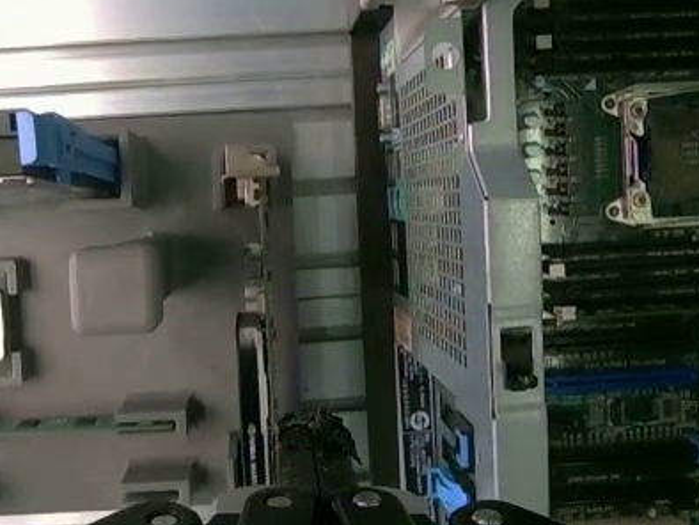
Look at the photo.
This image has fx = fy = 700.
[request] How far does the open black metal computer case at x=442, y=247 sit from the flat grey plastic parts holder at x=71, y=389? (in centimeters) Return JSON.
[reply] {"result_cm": 21.8}
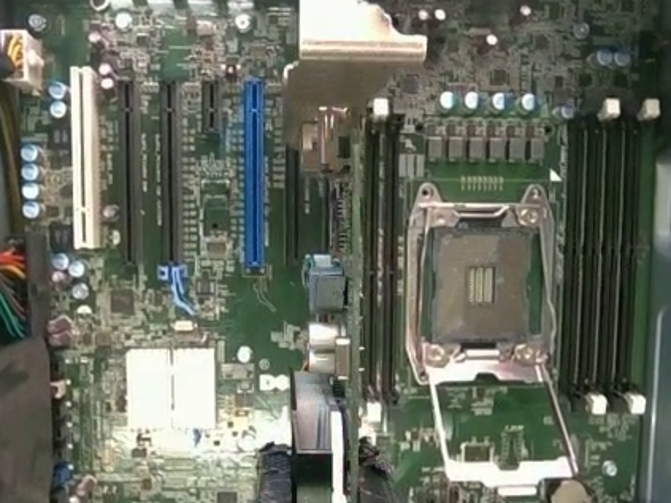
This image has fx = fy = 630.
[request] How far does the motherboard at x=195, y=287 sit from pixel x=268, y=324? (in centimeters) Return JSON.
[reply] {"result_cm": 4.1}
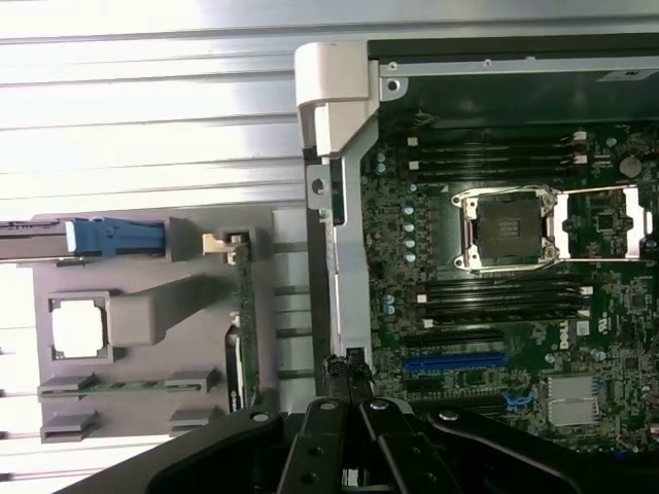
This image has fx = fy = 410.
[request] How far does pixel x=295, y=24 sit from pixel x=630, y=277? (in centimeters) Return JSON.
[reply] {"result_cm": 38.6}
